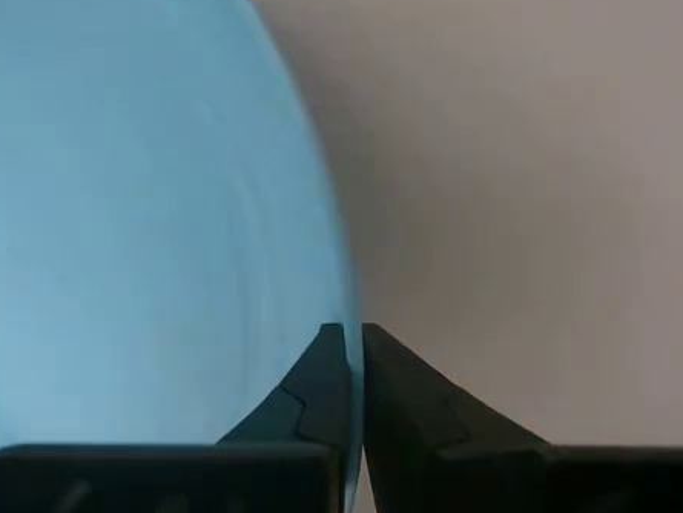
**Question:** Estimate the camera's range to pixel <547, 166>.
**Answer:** 0.136 metres.

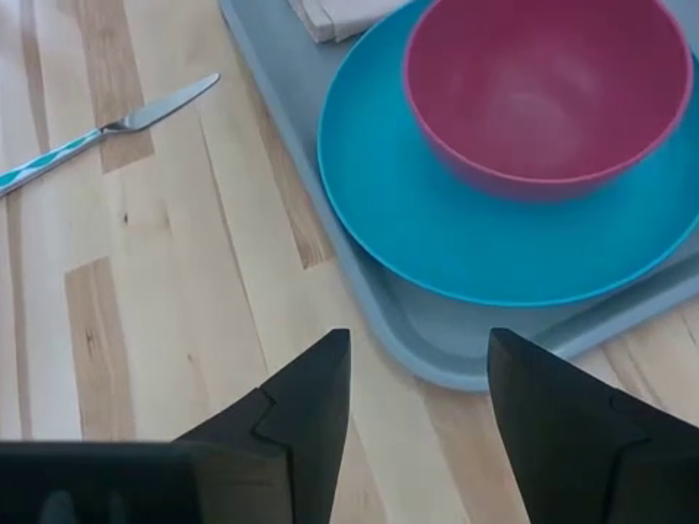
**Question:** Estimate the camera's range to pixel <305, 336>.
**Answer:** 0.319 metres.

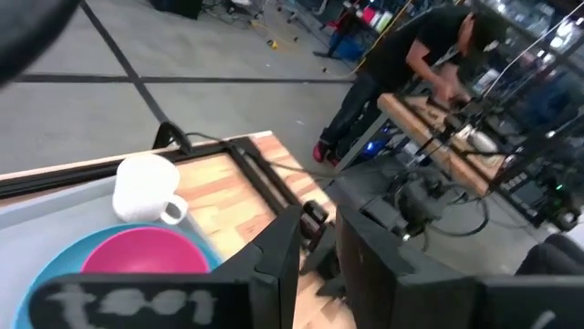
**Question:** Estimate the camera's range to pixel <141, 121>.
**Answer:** 1.814 metres.

